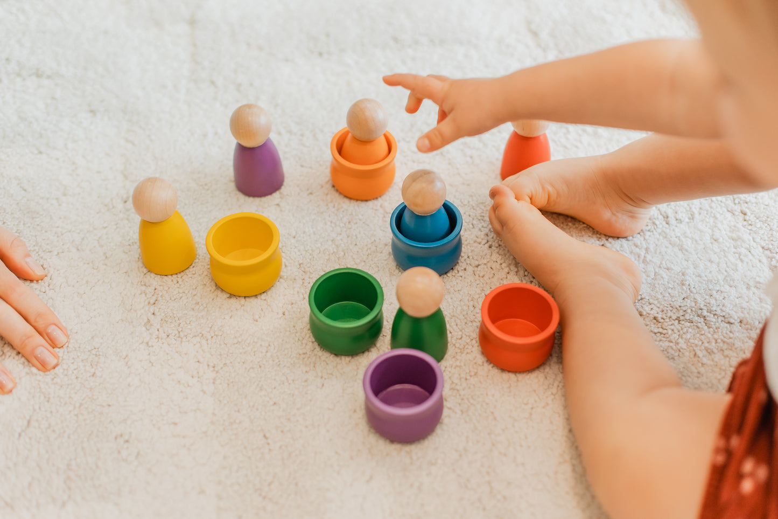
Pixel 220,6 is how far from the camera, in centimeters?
About 86.1 cm
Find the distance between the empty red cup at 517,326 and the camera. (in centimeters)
About 63.4 cm
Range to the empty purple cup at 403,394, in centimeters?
About 59.7 cm
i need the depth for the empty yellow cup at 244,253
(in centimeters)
About 67.0 cm
